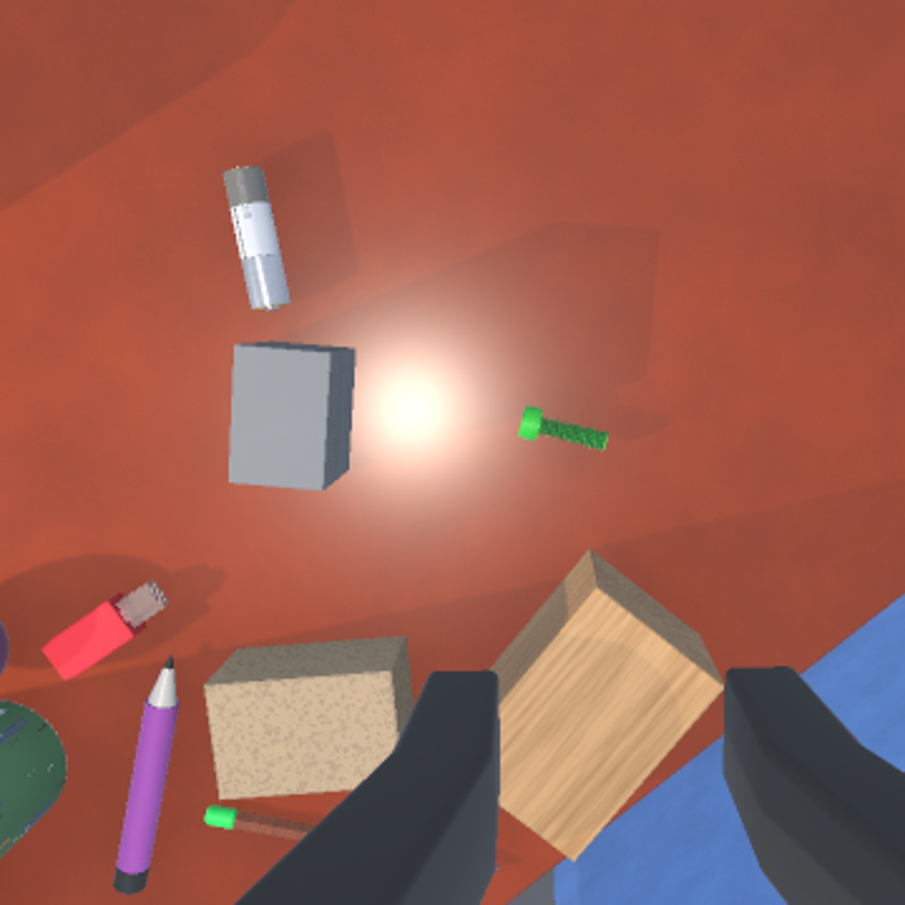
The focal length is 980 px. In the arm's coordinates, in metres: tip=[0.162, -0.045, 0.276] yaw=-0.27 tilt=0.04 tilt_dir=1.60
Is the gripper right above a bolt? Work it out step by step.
Bolt: at (564, 431)
Where the gripper would land: (565, 456)
Offset right in the picture ≈ -0.001 m
Offset up in the picture ≈ 0.011 m
Picture right, in the arm's axes = (cos(yaw), sin(yaw)) = (cos(-0.27), sin(-0.27)) = (0.964, -0.267)
Picture up, in the arm's axes = (-sin(yaw), cos(yaw)) = (0.267, 0.964)
Move = offset right × picture right + offset up × picture up = -0.001 × (0.964, -0.267) + 0.011 × (0.267, 0.964) = (0.002, 0.011) m
Target = tip + move = (0.162, -0.045) + (0.002, 0.011) = (0.164, -0.034) m
Length of the move = √(0.002² + 0.011²) = 0.011 m
Lined up (within 0.02 m)? 0.011 < 0.02, so yes
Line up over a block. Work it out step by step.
Block: at (594, 702)
Where the gripper would land: (565, 456)
Offset right in the picture ≈ 0.007 m
Offset up in the picture ≈ -0.077 m
Picture right, in the arm's axes = (cos(yaw), sin(yaw)) = (cos(-0.27), sin(-0.27)) = (0.964, -0.267)
Picture up, in the arm's axes = (-sin(yaw), cos(yaw)) = (0.267, 0.964)
Move = offset right × picture right + offset up × picture up = 0.007 × (0.964, -0.267) + (-0.077) × (0.267, 0.964) = (-0.014, -0.076) m
Target = tip + move = (0.162, -0.045) + (-0.014, -0.076) = (0.148, -0.121) m
Length of the move = √((-0.014)² + (-0.076)²) = 0.077 m
Already lined up (within 0.02 m)? 0.077 ≥ 0.02, so no
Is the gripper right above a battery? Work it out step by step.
Battery: at (257, 237)
Where the gripper would land: (565, 456)
Offset right in the picture ≈ -0.110 m
Offset up in the picture ≈ 0.084 m
Picture right, in the arm's axes = (cos(yaw), sin(yaw)) = (cos(-0.27), sin(-0.27)) = (0.964, -0.267)
Picture up, in the arm's axes = (-sin(yaw), cos(yaw)) = (0.267, 0.964)
Move = offset right × picture right + offset up × picture up = -0.110 × (0.964, -0.267) + 0.084 × (0.267, 0.964) = (-0.084, 0.110) m
Target = tip + move = (0.162, -0.045) + (-0.084, 0.110) = (0.078, 0.065) m
Length of the move = √((-0.084)² + 0.110²) = 0.138 m
Lined up (within 0.02 m)? 0.138 ≥ 0.02, so no
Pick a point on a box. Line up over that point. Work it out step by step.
Box: at (307, 715)
Where the gripper would land: (565, 456)
Offset right in the picture ≈ -0.094 m
Offset up in the picture ≈ -0.086 m
Picture right, in the arm's axes = (cos(yaw), sin(yaw)) = (cos(-0.27), sin(-0.27)) = (0.964, -0.267)
Picture up, in the arm's axes = (-sin(yaw), cos(yaw)) = (0.267, 0.964)
Move = offset right × picture right + offset up × picture up = -0.094 × (0.964, -0.267) + (-0.086) × (0.267, 0.964) = (-0.114, -0.058) m
Target = tip + move = (0.162, -0.045) + (-0.114, -0.058) = (0.048, -0.103) m
Length of the move = √((-0.114)² + (-0.058)²) = 0.128 m
Already lined up (within 0.02 m)? 0.128 ≥ 0.02, so no
